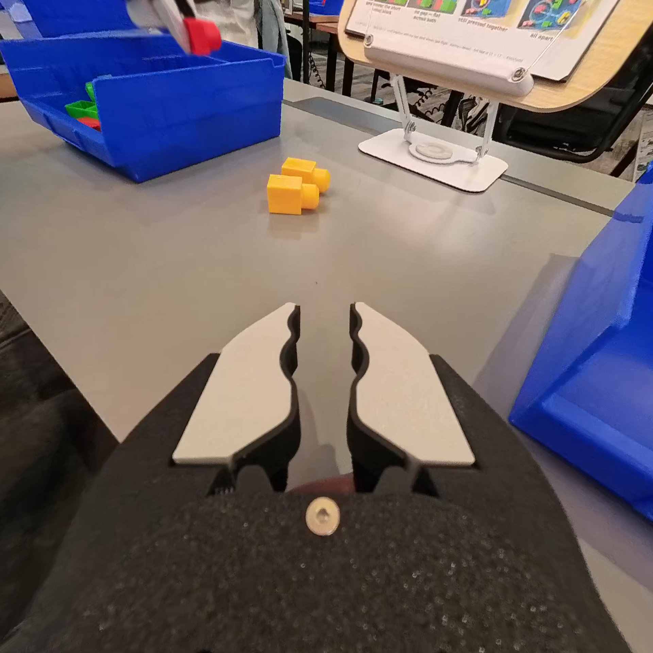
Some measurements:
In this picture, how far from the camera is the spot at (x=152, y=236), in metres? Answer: 0.284 metres from the camera.
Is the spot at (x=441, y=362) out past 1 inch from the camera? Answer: yes
